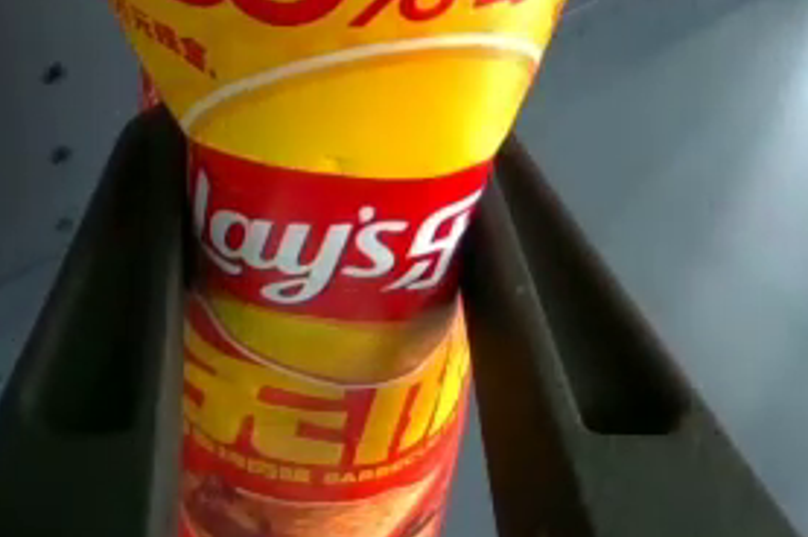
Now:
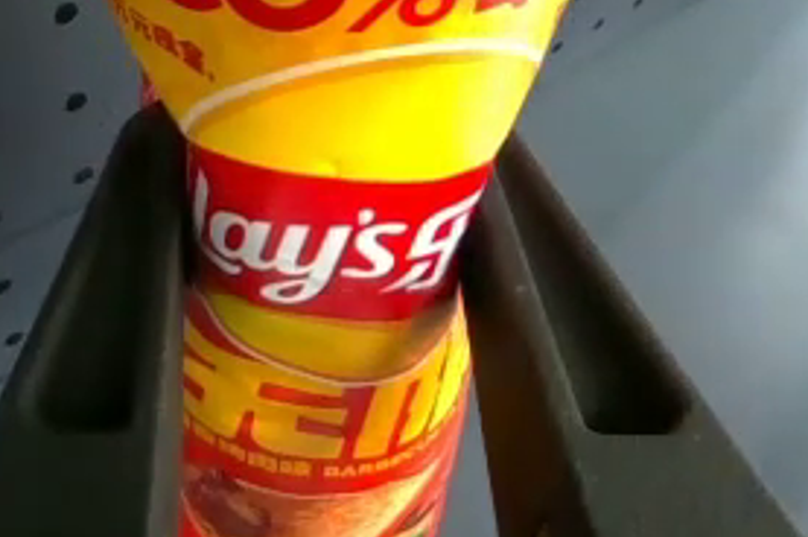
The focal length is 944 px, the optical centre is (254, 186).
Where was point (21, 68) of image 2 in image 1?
[8, 121]
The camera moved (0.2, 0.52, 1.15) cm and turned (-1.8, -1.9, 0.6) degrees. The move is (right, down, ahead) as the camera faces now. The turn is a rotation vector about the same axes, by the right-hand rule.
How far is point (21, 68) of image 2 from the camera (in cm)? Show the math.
Same point in image 1: (8, 121)
Lens distortion: small
With the camera's turn undone = (8, 121) rotated by (1.8, 1.9, -0.6) degrees = (40, 94)
Disparity in y = 94 - 68 = 26 px
Pixels from centre = 94 - 186 = -92 px
Depth = (focal length * move down - pixels from centre * move ahead) / disparity = (944 * 0.52 - (-92) * 1.15) / 26 = (490.88 - (-105.8)) / 26 = 596.68 / 26 = 22.9 cm
